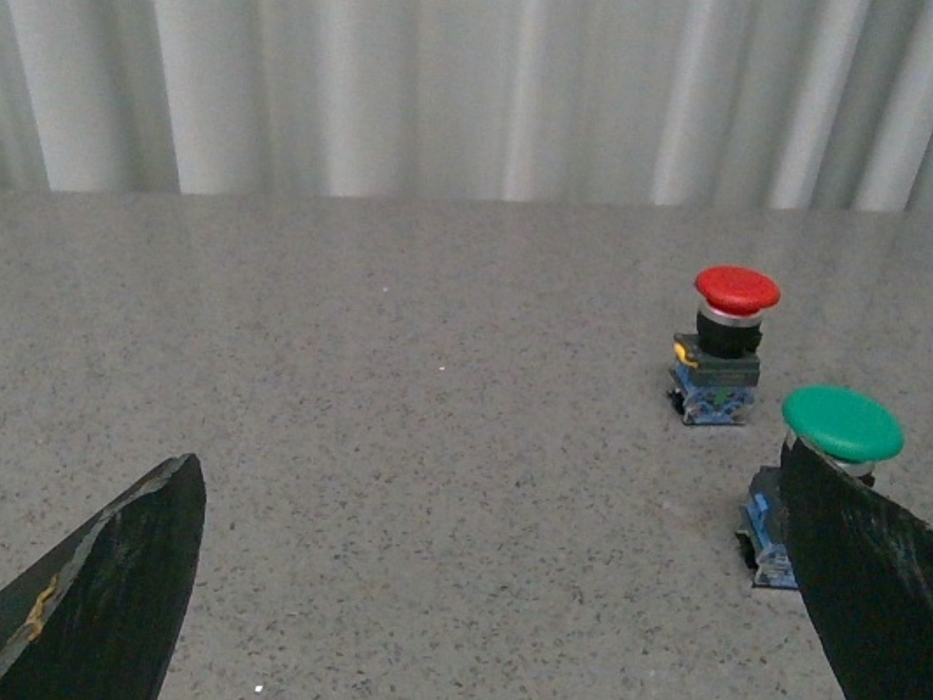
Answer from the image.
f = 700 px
What gripper opening do I need for the red button at <737, 291> (inches)? About 1.5 in
Please give distance of the red button at <737, 291> from the green button at <842, 422>. Measure in inches. About 3.8 in
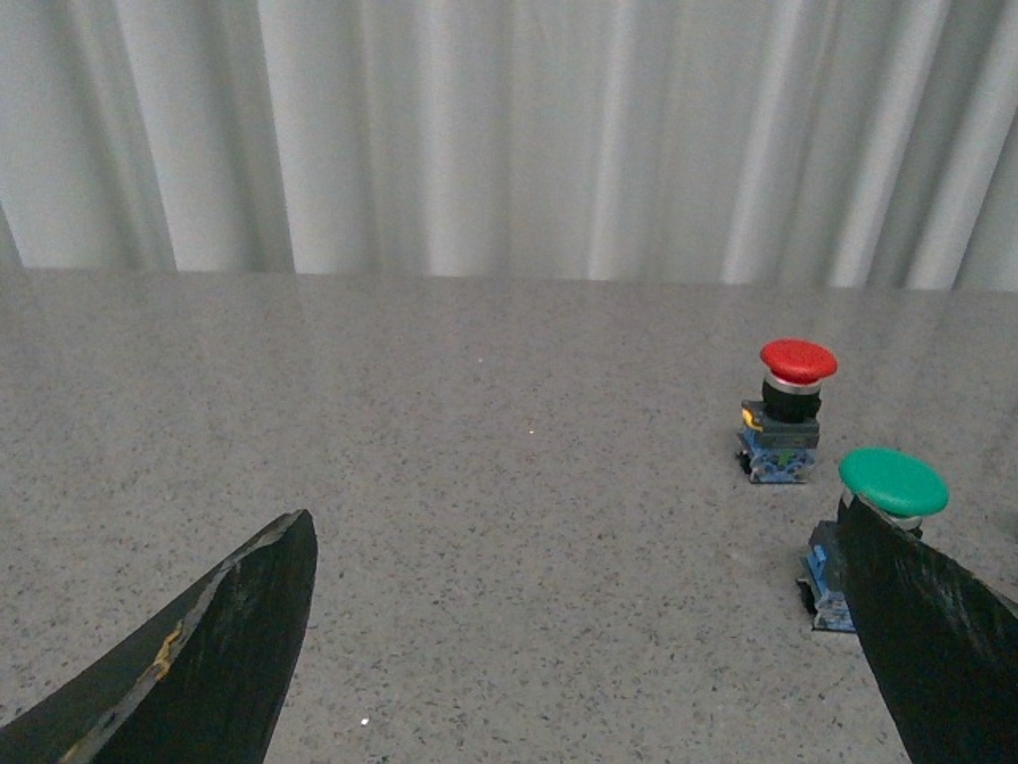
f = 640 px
Please give distance of the red button at <800, 362> from the green button at <896, 481>. Measure in inches. About 3.7 in
